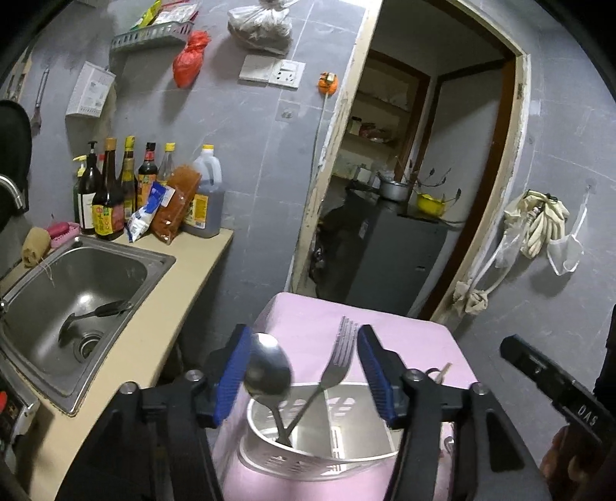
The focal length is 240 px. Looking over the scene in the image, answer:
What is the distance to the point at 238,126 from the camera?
1.823ft

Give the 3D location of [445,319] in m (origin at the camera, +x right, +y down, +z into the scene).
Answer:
(0.653, 0.236, 0.942)

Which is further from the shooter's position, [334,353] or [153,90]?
[153,90]

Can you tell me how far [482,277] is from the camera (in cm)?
79.8

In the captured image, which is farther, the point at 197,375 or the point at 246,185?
the point at 246,185

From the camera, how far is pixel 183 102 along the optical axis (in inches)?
19.55

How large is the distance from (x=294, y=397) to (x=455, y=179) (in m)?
1.507

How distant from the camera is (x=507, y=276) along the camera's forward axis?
2.328 feet

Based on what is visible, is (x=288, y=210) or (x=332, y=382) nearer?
(x=332, y=382)

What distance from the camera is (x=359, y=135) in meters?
1.689

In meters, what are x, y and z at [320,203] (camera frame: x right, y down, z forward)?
(0.051, -0.197, 0.698)

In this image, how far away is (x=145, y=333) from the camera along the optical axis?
0.298 meters

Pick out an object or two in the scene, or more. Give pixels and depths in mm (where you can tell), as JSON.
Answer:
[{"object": "pink-covered table", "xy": [308, 320], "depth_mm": 441}, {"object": "steel sink", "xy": [77, 278]}, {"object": "metal spoon", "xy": [268, 372], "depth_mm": 149}, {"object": "dark cabinet", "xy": [385, 254], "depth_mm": 1176}, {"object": "fork", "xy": [339, 358], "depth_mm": 187}, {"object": "white slotted utensil holder", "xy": [308, 459], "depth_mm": 134}]

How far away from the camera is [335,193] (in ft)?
6.203

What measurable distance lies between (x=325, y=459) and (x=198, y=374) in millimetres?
125

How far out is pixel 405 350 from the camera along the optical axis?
43.2 centimetres

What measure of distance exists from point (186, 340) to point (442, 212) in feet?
4.989

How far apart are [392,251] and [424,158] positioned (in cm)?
96.9
